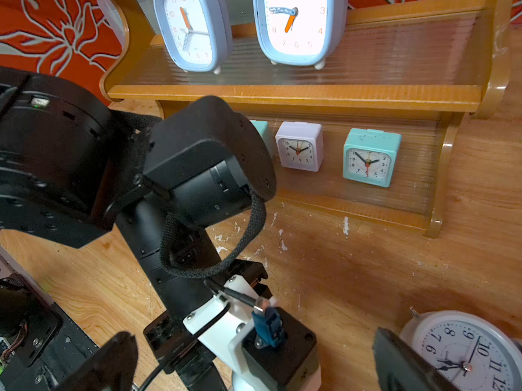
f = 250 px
Which side is the teal clock at [371, 146] on compared to the white round clock at [460, 342] in the image, right or left? -> left
In the camera image, is the white round clock at [460, 342] up or down from the teal clock at [371, 146]? -> down
Looking at this image, if the gripper moves 3.8 in forward, will the fingertips travel beyond the teal clock at [371, 146]? (yes/no) -> no
If the gripper travels 5 in the way it's pointing, do its fingertips pass the point level with the white round clock at [460, 342]? (yes/no) -> yes
